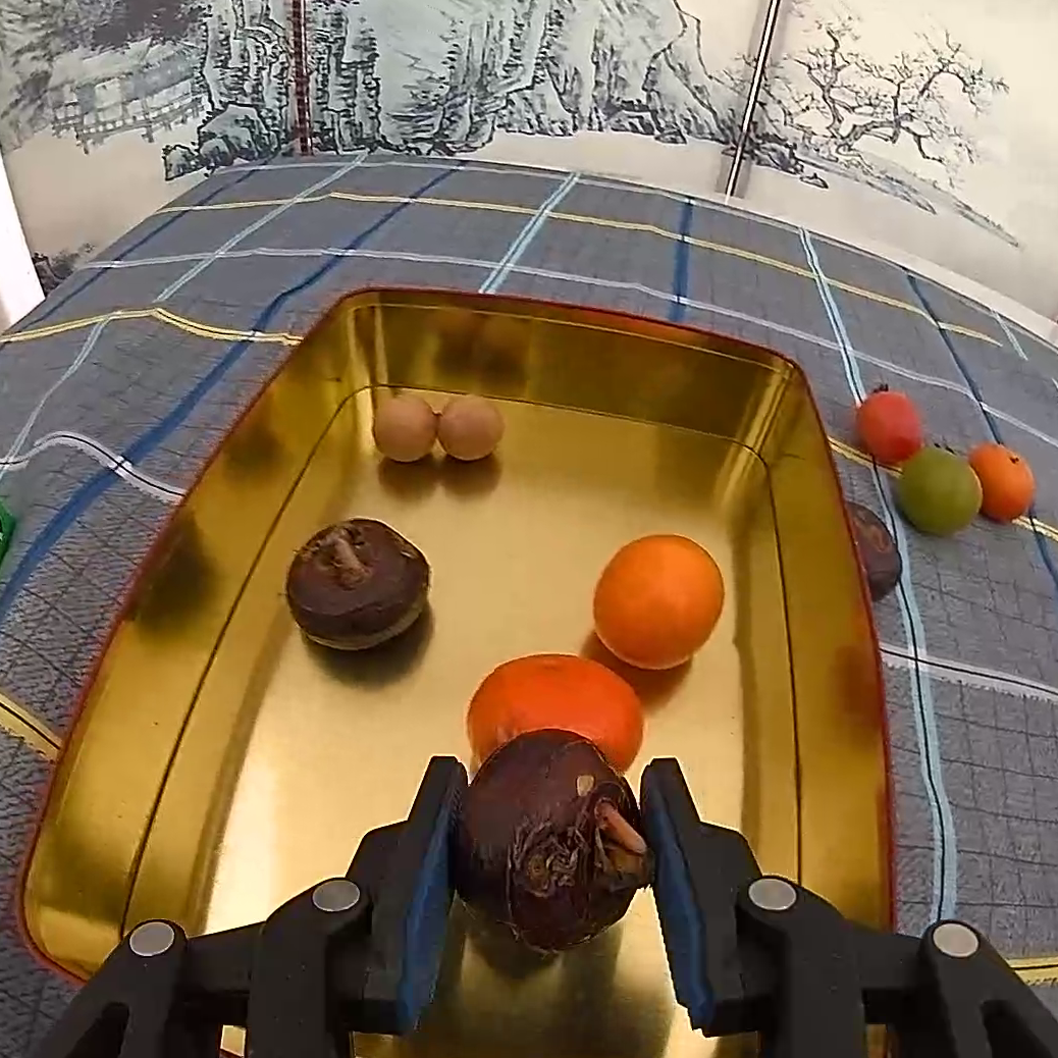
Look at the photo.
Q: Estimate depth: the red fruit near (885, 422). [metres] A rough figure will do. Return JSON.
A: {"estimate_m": 0.24}
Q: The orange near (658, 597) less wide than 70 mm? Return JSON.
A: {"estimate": true}
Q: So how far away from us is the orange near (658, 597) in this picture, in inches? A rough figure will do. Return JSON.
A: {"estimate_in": 6}
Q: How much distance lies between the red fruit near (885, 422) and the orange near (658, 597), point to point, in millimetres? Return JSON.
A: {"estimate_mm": 169}
